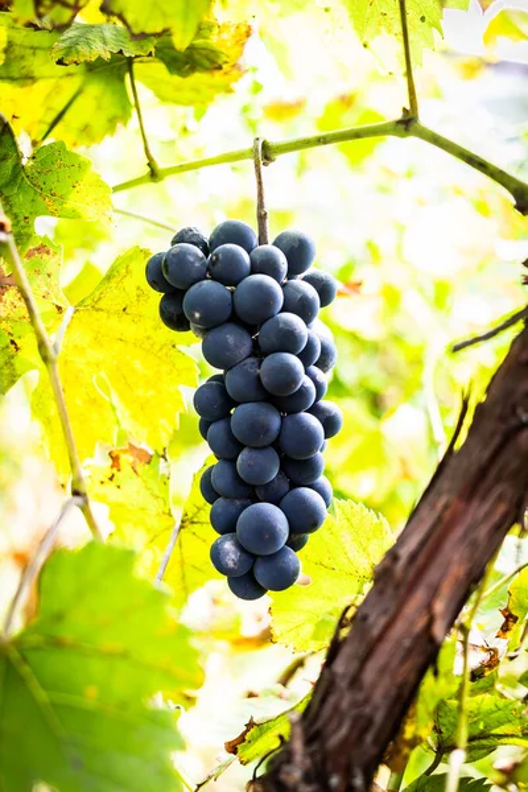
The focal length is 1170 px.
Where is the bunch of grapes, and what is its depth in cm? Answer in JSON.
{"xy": [258, 392], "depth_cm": 38.5}
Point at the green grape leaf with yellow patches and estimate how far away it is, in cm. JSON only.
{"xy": [118, 366], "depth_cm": 47.4}
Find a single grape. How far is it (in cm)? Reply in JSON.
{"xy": [262, 528], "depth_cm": 37.8}
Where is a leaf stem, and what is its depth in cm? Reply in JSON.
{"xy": [143, 126], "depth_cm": 47.2}
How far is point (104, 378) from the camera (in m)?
0.481
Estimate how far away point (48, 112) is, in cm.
50.5
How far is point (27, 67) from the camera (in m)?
0.487
